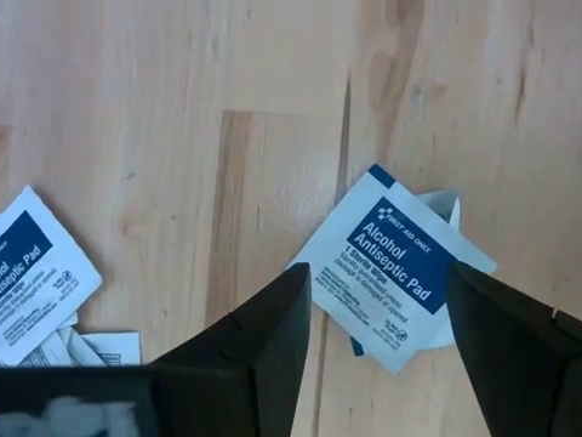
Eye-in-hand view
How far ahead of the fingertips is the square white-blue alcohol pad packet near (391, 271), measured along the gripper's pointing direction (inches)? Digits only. 0.7
